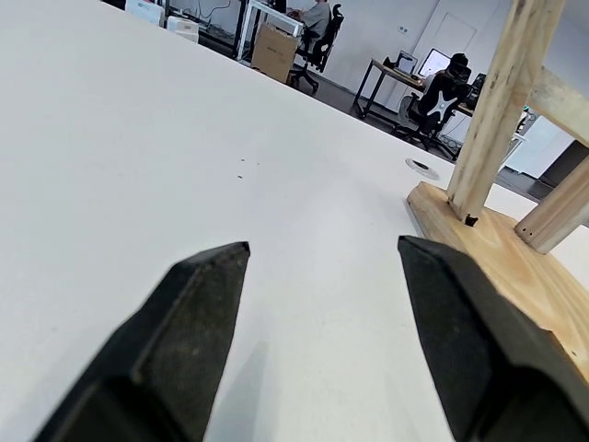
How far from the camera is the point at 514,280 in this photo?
0.232 meters

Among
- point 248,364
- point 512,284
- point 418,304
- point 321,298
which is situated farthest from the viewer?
point 512,284

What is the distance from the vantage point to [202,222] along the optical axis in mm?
165

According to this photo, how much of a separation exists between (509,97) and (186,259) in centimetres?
27.0

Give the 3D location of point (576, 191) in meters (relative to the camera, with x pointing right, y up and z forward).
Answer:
(0.273, 0.045, 0.285)

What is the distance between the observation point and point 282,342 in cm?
12.8

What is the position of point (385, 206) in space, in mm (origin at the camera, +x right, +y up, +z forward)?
(77, 30, 290)

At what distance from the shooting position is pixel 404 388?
0.135 meters

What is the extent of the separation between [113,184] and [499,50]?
12.35 inches

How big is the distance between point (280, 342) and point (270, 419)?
0.031 metres

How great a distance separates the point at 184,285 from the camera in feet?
0.206

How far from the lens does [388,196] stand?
0.314 m

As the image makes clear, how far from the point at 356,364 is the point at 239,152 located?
0.195 metres

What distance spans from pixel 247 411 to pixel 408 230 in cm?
21.6

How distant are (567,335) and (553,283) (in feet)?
0.265

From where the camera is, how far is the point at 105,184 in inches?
6.15

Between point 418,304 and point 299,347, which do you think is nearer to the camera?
point 418,304

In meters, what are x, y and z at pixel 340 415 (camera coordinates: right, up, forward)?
(0.012, -0.074, 0.115)

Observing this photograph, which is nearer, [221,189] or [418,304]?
[418,304]

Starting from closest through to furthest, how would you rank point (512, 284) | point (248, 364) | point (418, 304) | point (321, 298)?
point (418, 304) → point (248, 364) → point (321, 298) → point (512, 284)

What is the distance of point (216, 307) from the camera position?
0.075 m

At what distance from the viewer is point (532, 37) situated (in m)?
0.201
